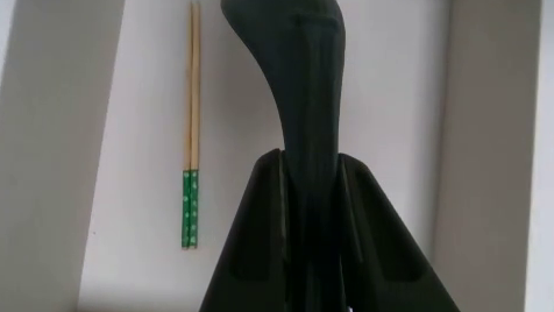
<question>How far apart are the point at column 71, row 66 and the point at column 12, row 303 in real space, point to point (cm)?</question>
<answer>Around 18.2cm, point to point.</answer>
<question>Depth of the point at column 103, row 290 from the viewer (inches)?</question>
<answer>Roughly 14.0in from the viewpoint.</answer>
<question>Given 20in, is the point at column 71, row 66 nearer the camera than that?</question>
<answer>Yes</answer>
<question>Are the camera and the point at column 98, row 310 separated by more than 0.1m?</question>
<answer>Yes</answer>
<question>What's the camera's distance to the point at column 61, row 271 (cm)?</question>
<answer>It's roughly 32.2cm from the lens.</answer>
